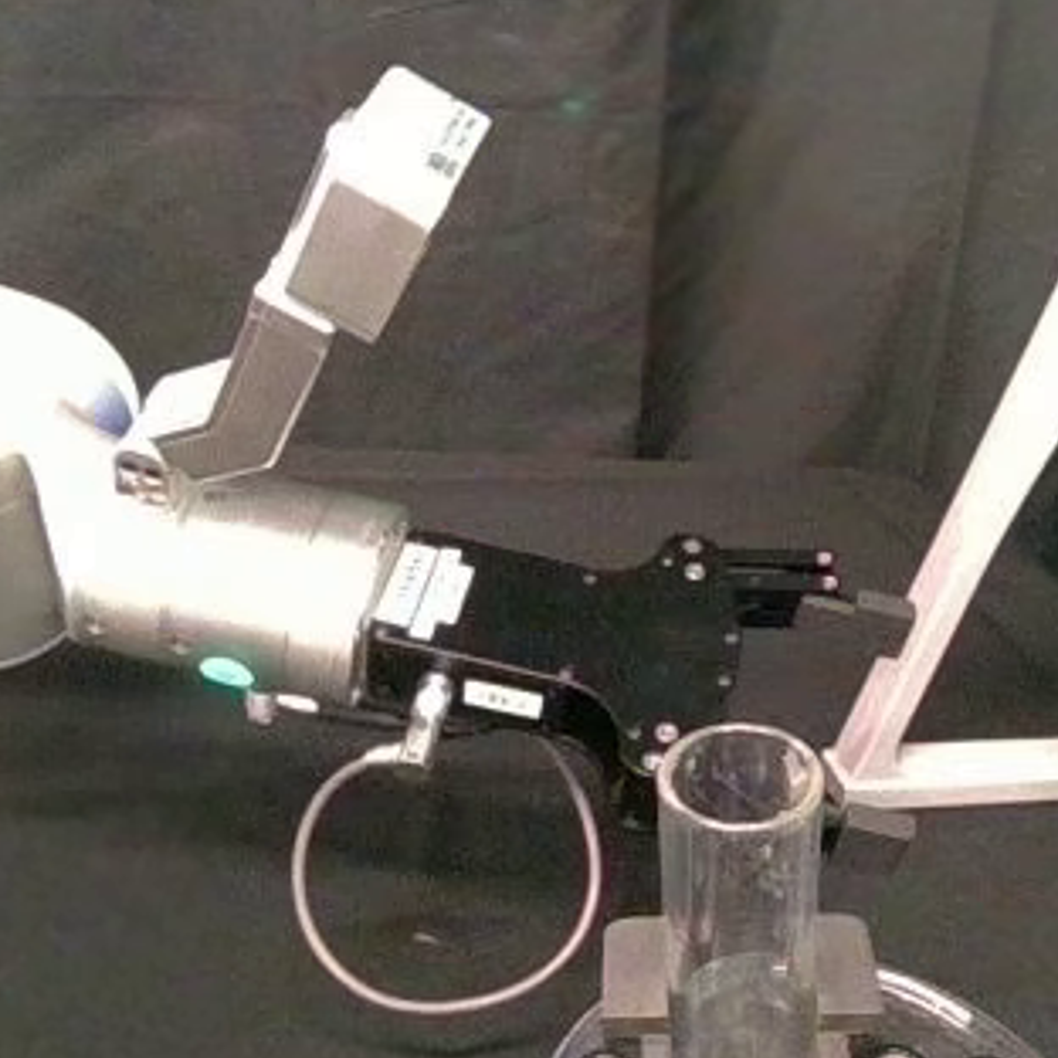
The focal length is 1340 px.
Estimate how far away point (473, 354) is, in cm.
81.6
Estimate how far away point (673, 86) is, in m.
0.769
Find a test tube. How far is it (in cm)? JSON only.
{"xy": [740, 785], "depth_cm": 13.2}
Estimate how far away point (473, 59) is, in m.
0.735
